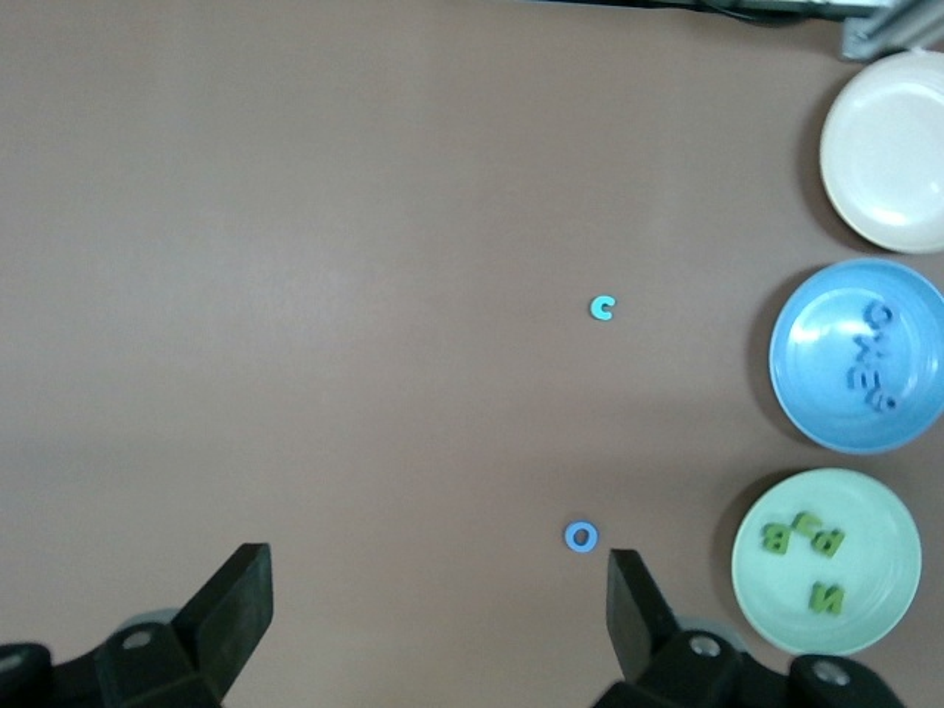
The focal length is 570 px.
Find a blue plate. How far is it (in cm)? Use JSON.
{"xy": [857, 342], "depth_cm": 60.0}
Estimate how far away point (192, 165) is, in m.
0.584
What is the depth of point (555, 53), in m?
0.585
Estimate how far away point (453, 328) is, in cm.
59.6
